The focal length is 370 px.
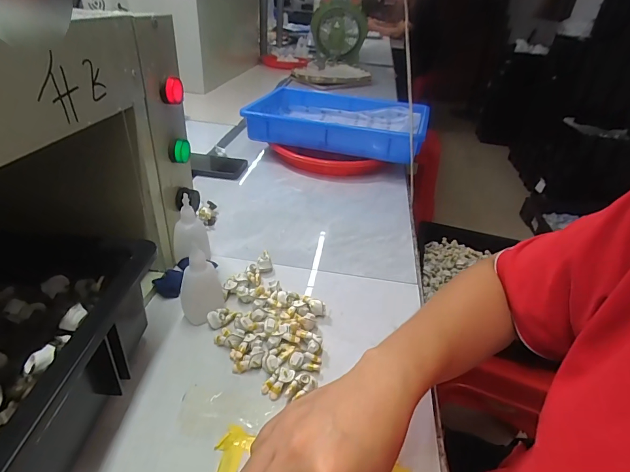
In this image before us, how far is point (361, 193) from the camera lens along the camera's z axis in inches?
27.42

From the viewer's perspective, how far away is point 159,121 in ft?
1.328

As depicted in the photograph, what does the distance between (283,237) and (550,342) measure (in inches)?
13.96

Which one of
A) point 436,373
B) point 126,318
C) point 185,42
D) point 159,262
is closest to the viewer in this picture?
point 436,373

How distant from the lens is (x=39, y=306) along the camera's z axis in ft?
1.025

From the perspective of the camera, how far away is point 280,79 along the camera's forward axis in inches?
58.39

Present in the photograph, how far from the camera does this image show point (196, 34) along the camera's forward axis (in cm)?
123.9

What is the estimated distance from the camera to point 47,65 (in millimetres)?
247

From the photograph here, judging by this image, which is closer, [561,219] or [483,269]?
[483,269]

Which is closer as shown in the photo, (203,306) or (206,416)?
(206,416)

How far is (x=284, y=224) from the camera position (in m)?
0.587

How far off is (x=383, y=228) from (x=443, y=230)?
0.381 metres

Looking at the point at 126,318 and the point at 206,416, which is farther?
the point at 126,318

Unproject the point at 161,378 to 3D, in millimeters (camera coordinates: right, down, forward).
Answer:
(-143, 133, 347)

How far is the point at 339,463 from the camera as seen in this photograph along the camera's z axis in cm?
21.0

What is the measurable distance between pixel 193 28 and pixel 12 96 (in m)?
1.159

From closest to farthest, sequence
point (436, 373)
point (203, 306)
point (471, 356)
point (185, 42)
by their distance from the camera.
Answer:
point (436, 373), point (471, 356), point (203, 306), point (185, 42)

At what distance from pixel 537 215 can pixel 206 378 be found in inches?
96.93

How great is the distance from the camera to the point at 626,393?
209 mm

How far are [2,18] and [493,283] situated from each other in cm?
191.4

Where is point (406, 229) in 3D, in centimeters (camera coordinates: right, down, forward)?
(14.8, -1.1, 59.7)

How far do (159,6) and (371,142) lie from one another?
871 mm

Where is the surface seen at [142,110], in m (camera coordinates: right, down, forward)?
(-0.168, -0.122, 0.362)
